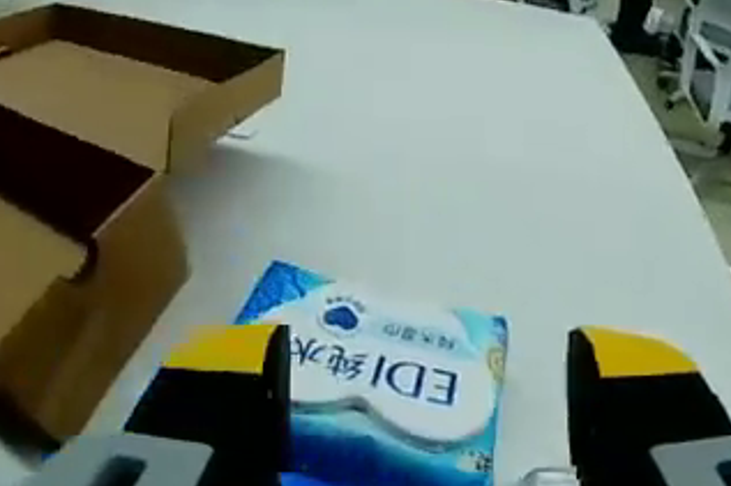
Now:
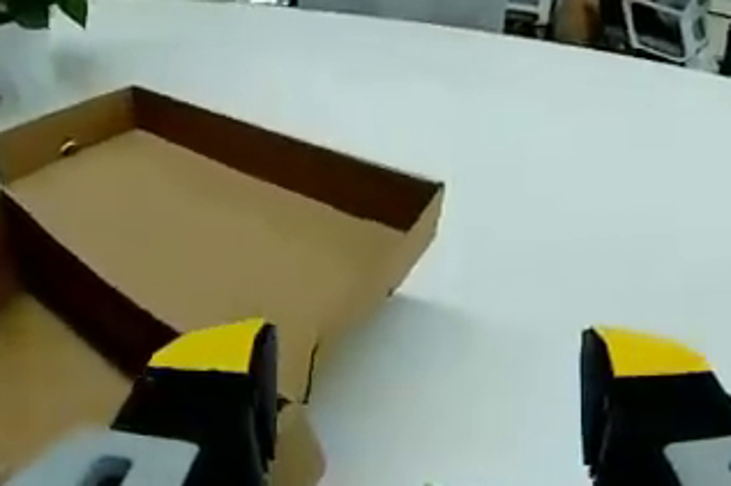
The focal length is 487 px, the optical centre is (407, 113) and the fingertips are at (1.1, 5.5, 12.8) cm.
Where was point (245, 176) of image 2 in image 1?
[141, 63]
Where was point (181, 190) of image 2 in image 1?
[90, 70]
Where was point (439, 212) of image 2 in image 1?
[281, 74]
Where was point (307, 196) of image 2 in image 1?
[187, 72]
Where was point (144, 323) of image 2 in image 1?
[67, 149]
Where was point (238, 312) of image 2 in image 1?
[129, 130]
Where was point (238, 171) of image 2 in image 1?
[136, 60]
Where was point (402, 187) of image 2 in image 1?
[250, 55]
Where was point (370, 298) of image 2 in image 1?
[220, 118]
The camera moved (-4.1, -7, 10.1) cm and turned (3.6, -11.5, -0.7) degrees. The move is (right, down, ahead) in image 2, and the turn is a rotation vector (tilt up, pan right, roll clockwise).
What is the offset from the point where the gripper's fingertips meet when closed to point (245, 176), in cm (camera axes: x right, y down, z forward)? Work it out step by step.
Match in image 1: (141, 63)
Lens distortion: too large to triangulate
Estimated depth ≈ 35.3 cm
Right of the camera ≈ -12.3 cm
Down from the camera ≈ 4.8 cm
Offset = (right, down, depth) − fingertips = (-12.3, 4.8, 35.3) − (1.1, 5.5, 12.8) = (-13.4, -0.7, 22.5) cm
If I closed now, would that point be between the fingertips? no
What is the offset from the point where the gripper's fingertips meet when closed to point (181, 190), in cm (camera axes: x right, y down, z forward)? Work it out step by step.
Match in image 1: (90, 70)
Lens distortion: too large to triangulate
Estimated depth ≈ 32.1 cm
Right of the camera ≈ -16.4 cm
Down from the camera ≈ 5.5 cm
Offset = (right, down, depth) − fingertips = (-16.4, 5.5, 32.1) − (1.1, 5.5, 12.8) = (-17.5, 0.0, 19.3) cm
If I closed now, would that point be between the fingertips? no
